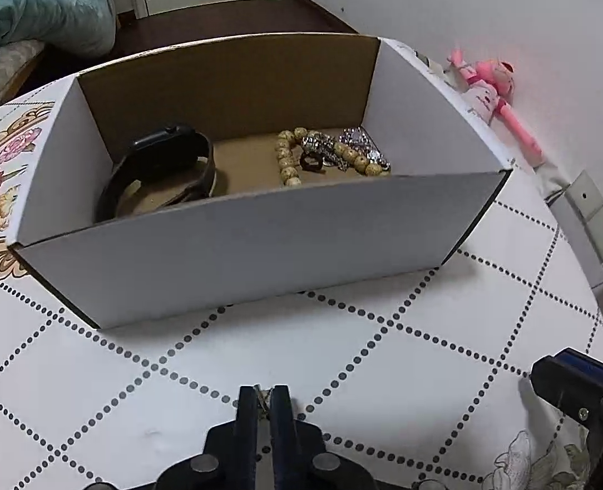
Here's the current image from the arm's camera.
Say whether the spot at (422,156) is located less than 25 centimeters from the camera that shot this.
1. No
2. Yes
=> 2
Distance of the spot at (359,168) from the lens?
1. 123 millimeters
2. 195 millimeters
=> 2
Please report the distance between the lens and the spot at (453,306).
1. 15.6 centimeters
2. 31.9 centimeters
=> 1
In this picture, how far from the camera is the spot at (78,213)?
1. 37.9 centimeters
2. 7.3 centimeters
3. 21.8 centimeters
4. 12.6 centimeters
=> 4
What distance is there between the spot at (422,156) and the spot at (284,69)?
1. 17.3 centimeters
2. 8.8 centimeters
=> 2
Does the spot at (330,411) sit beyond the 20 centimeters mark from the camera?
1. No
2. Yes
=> 1
